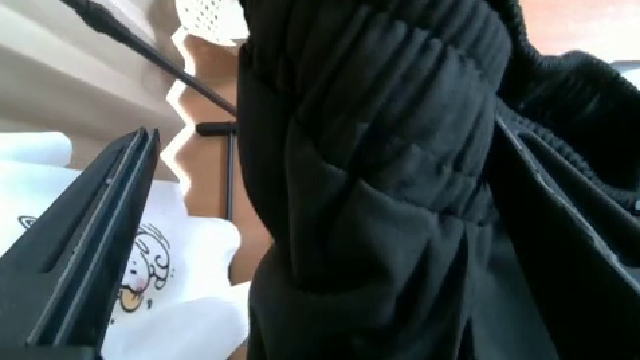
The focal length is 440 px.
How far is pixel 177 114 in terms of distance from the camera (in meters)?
1.427

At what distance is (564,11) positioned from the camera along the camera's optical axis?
1.232 meters

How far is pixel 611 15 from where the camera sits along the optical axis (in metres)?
1.204

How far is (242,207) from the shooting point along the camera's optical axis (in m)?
1.342

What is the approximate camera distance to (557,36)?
123.2cm

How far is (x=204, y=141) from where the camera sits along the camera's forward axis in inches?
55.58

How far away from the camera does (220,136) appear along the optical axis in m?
1.400

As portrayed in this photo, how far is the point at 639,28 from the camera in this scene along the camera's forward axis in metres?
1.186

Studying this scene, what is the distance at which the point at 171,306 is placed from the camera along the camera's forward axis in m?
0.633

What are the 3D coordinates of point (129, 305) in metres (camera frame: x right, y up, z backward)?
(-0.249, -0.164, -0.557)

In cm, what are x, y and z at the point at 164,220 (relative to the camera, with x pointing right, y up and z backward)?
(-27.7, -7.2, -76.0)
